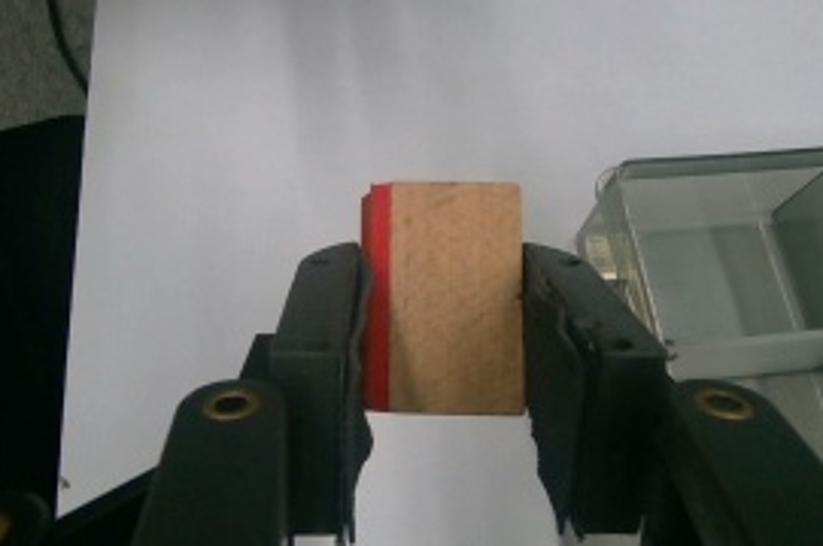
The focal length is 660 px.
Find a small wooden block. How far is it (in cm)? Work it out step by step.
Location: (441, 229)
Opposite edges: (441, 182), (445, 410)
Size in pixels = √((445 - 441)² + (410 - 182)²) = 228 px
Actual size ≈ 2.9 cm
Distance = focal length × actual size / size in pixels = 660 × 2.9 / 228 = 8.4 cm
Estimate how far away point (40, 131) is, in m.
0.345
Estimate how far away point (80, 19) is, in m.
0.973
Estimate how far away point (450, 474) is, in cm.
17.7
